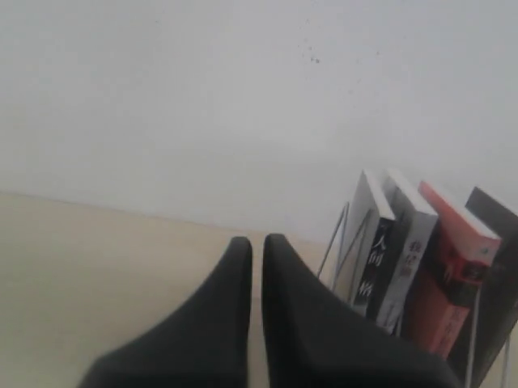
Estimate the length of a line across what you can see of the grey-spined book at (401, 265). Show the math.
Physical span ≈ 12.8 cm
Endpoints: (395, 324), (411, 185)
Span in pixels = √((411 − 395)² + (324 − 185)²) = 140 px
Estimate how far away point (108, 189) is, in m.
0.69
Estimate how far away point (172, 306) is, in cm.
47.5
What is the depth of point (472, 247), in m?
0.31
